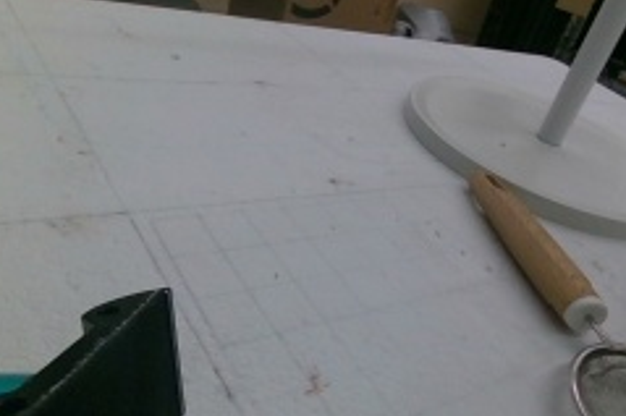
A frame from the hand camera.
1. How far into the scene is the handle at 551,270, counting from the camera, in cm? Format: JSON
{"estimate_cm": 24.9}
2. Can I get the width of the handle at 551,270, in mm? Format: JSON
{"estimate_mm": 20}
